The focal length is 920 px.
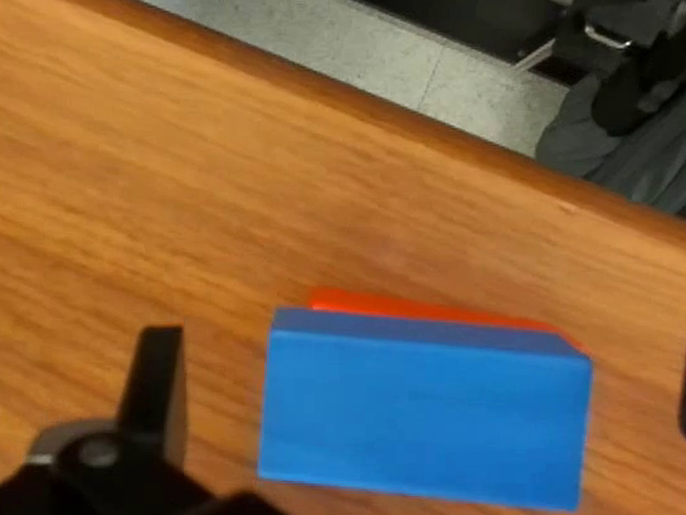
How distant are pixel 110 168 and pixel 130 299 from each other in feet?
0.111

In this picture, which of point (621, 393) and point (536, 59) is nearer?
point (621, 393)

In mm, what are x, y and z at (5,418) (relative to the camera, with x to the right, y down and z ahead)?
(-88, 42, 235)

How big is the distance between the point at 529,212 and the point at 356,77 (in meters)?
0.800

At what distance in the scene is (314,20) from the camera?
39.61 inches

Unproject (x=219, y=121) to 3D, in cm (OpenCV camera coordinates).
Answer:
(-3.1, -3.4, 23.2)

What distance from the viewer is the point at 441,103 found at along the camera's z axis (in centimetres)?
101.8

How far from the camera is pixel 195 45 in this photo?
23.2 cm

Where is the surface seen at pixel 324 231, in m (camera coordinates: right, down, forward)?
(-0.005, -0.007, 0.233)

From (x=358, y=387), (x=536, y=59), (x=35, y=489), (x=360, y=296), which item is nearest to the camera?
(x=35, y=489)

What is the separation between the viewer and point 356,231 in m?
0.234

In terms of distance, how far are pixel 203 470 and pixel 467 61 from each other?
33.07 inches

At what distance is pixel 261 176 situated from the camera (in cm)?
23.2

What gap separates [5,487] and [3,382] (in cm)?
13.0

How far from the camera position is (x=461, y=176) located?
23.4 cm

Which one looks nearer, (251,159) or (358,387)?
(358,387)

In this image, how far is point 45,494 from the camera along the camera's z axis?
109mm

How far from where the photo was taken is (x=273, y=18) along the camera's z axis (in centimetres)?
100.5

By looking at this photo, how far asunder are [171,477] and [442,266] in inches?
5.40

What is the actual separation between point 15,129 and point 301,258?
0.263 ft

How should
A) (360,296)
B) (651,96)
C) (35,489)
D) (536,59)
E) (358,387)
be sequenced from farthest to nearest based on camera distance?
(536,59)
(651,96)
(360,296)
(358,387)
(35,489)

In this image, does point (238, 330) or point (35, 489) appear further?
point (238, 330)

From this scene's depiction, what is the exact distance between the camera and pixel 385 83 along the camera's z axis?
39.92 inches
